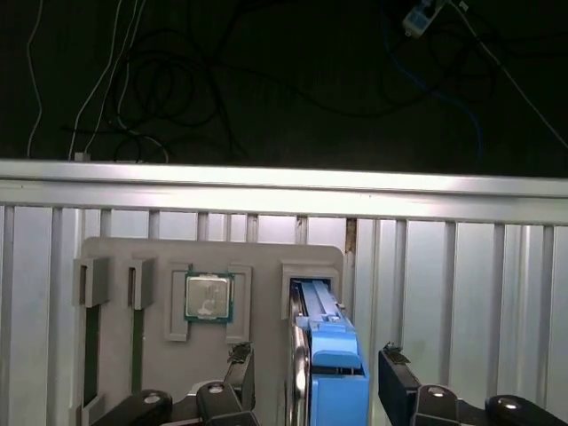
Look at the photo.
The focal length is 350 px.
Along the viewing direction, how far away is the ribbed metal desk at [445, 265]? Tell me briefly.
Looks like 28.2 centimeters.

Along the viewing direction, how far away is the grey fixture tray at [267, 258]? Tell me briefly.
Looks like 27.4 centimeters.

Along the viewing direction, how far away is the processor chip at [208, 295]? Tell me briefly.
Looks like 26.1 centimeters.

Along the viewing direction, how far away is the disk at [335, 359]? Tell me briefly.
Looks like 12.2 centimeters.

